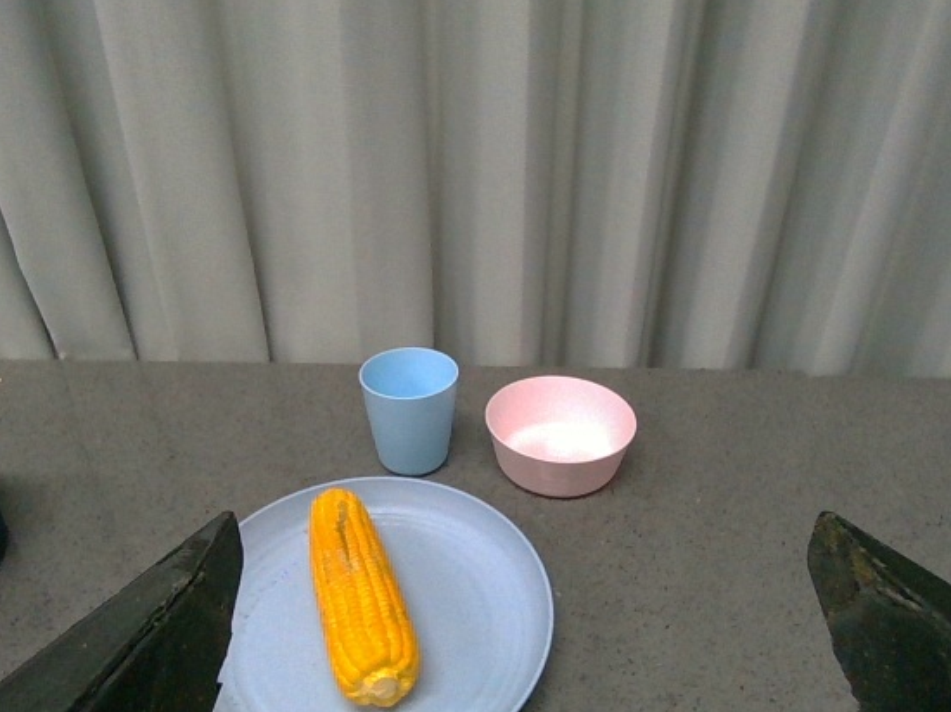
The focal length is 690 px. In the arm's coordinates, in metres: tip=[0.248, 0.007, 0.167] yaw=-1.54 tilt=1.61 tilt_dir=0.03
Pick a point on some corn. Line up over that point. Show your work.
Corn: pixel (363, 617)
Spot straight below the gripper: below the picture
Error right in the picture ≈ -0.063 m
Error up in the picture ≈ 0.189 m
Picture right, in the arm's axes = (cos(yaw), sin(yaw)) = (cos(-1.54), sin(-1.54)) = (0.031, -1.000)
Picture up, in the arm's axes = (-sin(yaw), cos(yaw)) = (1.000, 0.031)
Move = error right * picture right + error up * picture up = -0.063 * (0.031, -1.000) + 0.189 * (1.000, 0.031) = (0.187, 0.069) m
Goal = tip + move = (0.248, 0.007) + (0.187, 0.069) = (0.435, 0.076) m
Distance to move = sqrt(0.187^2 + 0.069^2) = 0.199 m
Lined up before the move (within 0.02 m)? 0.199 >= 0.02, so no
